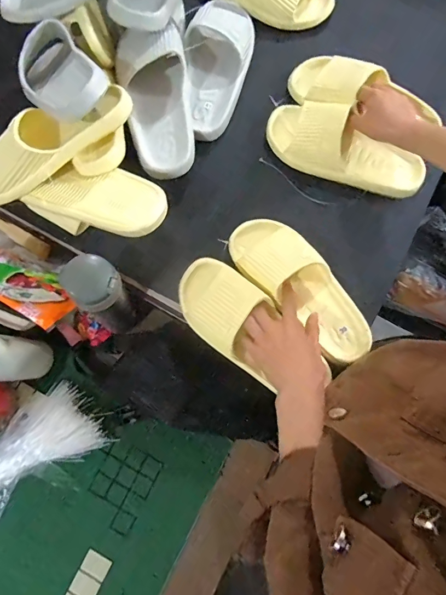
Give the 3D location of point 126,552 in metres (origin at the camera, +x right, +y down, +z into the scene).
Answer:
(-0.150, 0.390, 0.617)

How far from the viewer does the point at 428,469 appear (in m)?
0.26

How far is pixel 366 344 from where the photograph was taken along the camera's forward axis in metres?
0.53

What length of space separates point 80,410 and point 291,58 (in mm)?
705

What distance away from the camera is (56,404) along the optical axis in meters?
0.64

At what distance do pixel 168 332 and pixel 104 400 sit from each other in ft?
0.50

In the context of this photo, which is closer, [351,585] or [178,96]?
[351,585]

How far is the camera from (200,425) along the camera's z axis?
64.9 centimetres

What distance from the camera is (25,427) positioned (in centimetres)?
63.0

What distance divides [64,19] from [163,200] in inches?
12.86

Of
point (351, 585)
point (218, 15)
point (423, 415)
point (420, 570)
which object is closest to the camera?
point (420, 570)

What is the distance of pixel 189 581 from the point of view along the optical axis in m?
0.62

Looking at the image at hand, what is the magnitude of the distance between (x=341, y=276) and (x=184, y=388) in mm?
375

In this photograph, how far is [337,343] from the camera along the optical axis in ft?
1.78

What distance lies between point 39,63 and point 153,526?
2.544 ft

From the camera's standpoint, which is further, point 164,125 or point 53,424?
point 53,424

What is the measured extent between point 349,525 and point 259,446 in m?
0.39

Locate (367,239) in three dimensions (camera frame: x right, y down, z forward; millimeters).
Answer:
(278, -114, 732)

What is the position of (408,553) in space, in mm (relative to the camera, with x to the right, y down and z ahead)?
(101, 139, 222)

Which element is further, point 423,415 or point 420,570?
point 423,415

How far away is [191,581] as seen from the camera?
2.038ft

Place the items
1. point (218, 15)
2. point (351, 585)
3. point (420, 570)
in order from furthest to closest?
point (218, 15) > point (351, 585) > point (420, 570)

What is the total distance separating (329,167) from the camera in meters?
0.58
